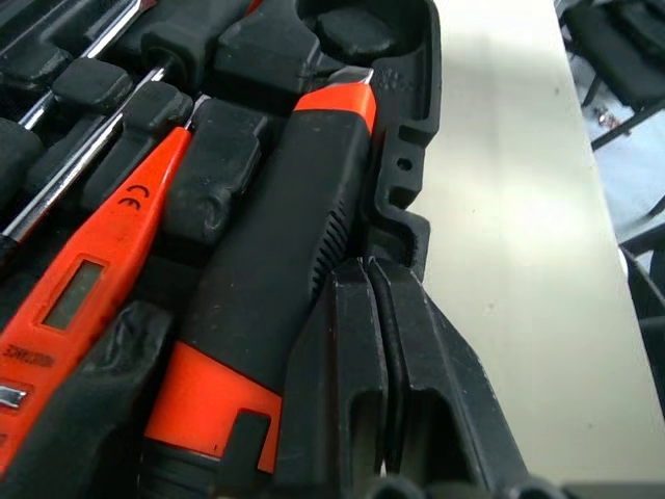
- estimated 3D distance, the black-and-orange utility knife seen at (282, 270) to point (377, 237): 30 mm
- estimated 3D distance, point (228, 412) to point (141, 71): 121 mm
- estimated 3D distance, point (50, 367) to point (169, 102): 81 mm
- estimated 3D distance, point (645, 42) to point (447, 296): 1225 mm
- the black-and-orange utility knife seen at (282, 270) camera range: 94 mm
- proximity winner point (50, 367) vs point (141, 71): Point (50, 367)
